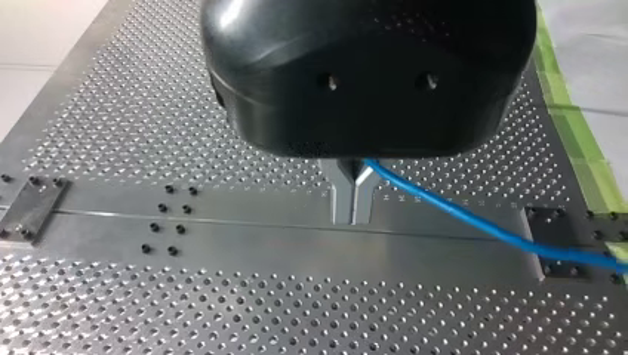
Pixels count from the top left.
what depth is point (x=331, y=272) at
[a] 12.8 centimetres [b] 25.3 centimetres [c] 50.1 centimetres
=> c
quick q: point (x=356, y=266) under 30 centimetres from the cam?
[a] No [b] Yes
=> a
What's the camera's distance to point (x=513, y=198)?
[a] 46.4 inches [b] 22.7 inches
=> b
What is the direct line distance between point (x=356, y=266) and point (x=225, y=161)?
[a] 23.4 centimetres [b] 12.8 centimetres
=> a
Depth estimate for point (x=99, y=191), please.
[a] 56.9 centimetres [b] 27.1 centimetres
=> a
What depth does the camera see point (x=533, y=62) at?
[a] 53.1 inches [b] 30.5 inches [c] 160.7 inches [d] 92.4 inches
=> b
